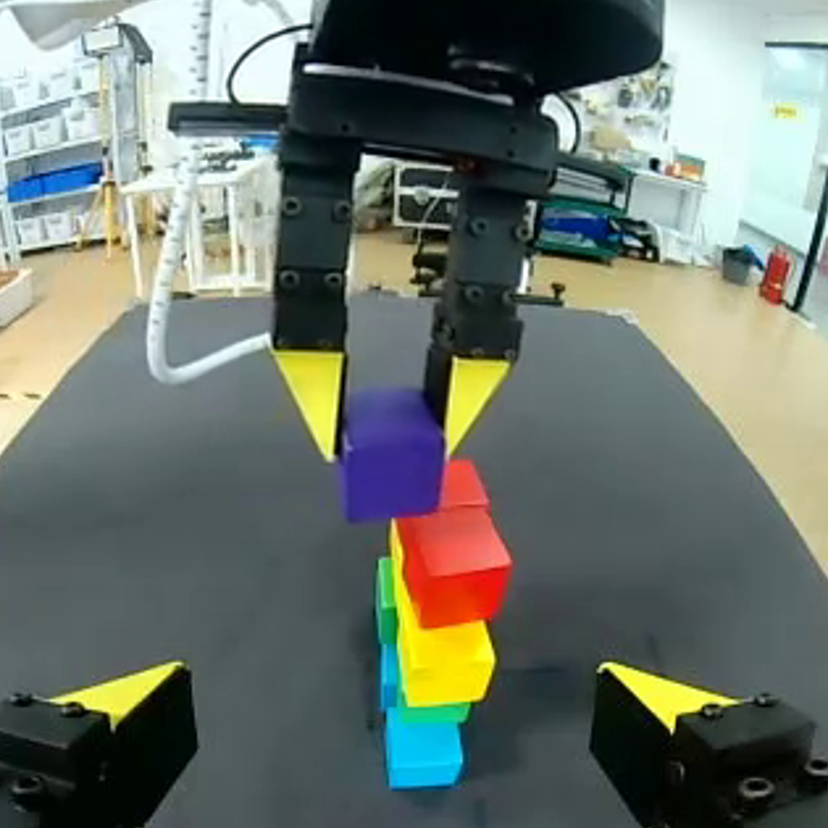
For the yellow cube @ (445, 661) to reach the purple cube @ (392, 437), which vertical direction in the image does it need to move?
up
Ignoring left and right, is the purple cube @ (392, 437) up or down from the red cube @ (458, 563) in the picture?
up
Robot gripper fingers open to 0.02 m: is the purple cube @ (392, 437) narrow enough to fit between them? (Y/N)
N.
